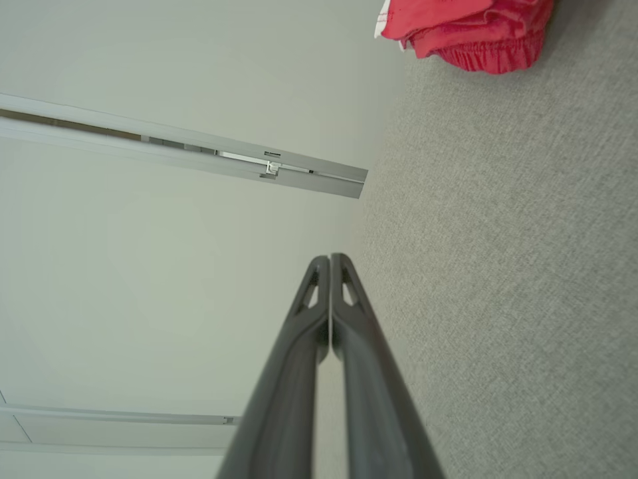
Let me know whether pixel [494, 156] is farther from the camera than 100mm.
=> yes
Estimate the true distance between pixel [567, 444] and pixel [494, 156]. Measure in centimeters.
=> roughly 14.9cm
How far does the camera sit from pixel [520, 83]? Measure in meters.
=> roughly 0.184m
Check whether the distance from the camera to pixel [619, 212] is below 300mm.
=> yes
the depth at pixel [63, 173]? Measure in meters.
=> roughly 0.687m
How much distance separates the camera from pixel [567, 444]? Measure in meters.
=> roughly 0.135m
